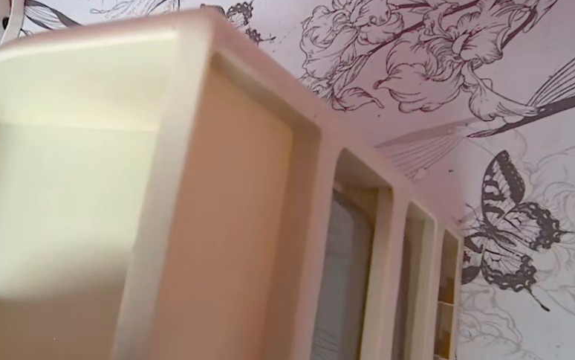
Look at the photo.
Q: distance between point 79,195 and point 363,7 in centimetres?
27.6 centimetres
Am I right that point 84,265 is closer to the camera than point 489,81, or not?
yep
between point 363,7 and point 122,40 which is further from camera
point 363,7
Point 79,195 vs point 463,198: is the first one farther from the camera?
nope
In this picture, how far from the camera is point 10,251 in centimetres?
21.6 centimetres
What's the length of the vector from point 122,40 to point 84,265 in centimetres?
10.4 centimetres
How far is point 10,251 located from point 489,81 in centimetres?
30.3 centimetres
